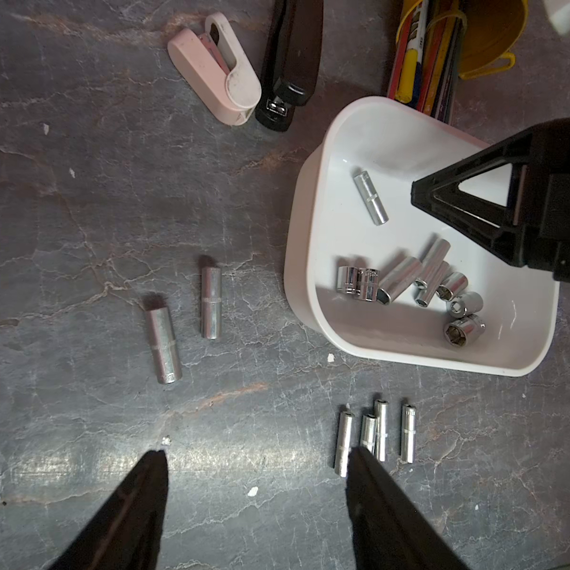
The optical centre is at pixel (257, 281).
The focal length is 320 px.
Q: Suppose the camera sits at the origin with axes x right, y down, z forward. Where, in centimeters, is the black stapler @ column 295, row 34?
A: [2.7, -16.1, 22.0]
